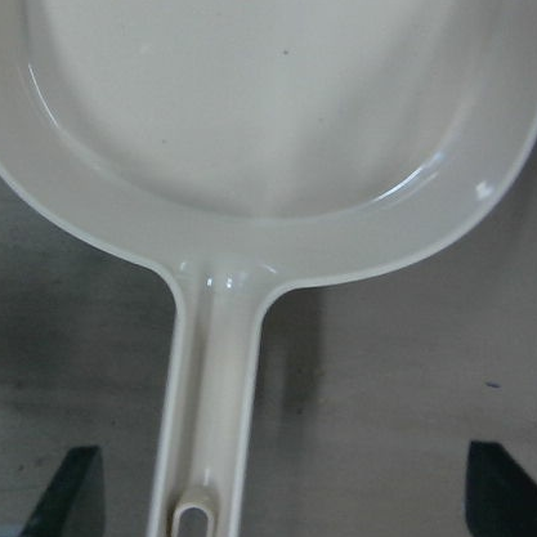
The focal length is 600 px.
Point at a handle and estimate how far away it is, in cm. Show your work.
Location: (222, 305)
Edges: (166, 407), (250, 416)
Span in pixels = sqrt((250 - 166)**2 + (416 - 407)**2) = 84 px
Real span ~ 2.9 cm
Depth = focal length * real span / span in pixels = 600 * 2.9 / 84 = 20.7 cm
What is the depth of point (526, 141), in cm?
21.5
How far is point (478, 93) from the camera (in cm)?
25.6
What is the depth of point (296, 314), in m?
0.278
